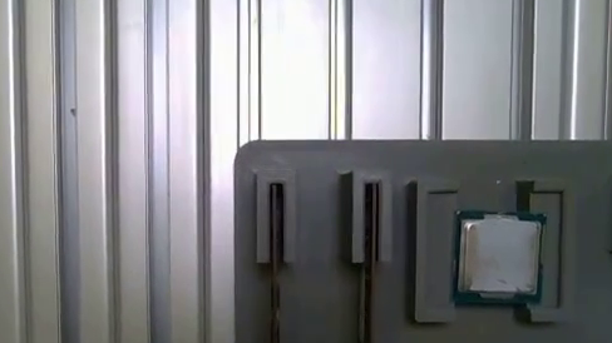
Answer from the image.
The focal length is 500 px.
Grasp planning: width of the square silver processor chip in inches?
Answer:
1.3 inches
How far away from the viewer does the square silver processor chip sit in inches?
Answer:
7.6 inches
